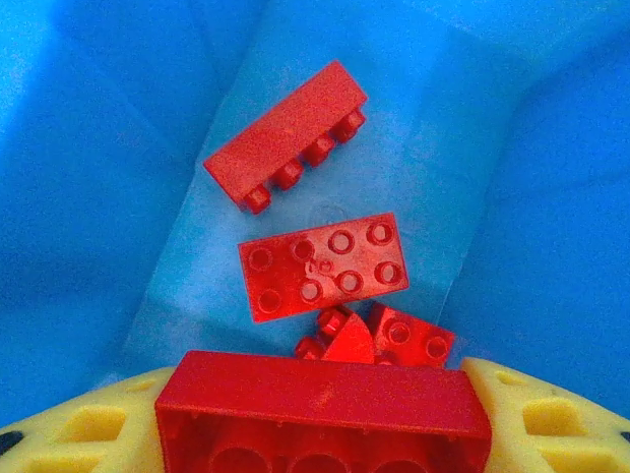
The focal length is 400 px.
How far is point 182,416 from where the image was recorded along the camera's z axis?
0.071 meters

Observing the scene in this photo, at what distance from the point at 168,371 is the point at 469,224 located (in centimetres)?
14.8

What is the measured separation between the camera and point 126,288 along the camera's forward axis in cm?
14.4

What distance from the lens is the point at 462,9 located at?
6.97 inches

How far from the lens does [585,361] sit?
0.104m

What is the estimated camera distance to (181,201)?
0.167 metres

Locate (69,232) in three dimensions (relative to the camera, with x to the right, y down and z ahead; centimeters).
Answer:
(-5.9, -0.1, 9.5)

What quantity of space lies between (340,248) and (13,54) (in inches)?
4.54

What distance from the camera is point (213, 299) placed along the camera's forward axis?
0.170 meters

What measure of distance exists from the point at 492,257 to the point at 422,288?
0.033 metres

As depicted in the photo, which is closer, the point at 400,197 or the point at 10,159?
the point at 10,159

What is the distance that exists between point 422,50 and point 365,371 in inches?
6.40

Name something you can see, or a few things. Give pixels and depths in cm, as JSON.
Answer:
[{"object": "long red brick", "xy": [322, 409], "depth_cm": 6.7}]

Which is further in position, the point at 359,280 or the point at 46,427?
the point at 359,280

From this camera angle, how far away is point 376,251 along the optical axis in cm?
15.9

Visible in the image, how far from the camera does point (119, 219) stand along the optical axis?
0.118 metres

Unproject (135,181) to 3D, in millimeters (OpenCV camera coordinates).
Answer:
(-54, -17, 119)

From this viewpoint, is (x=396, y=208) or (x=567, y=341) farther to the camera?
(x=396, y=208)
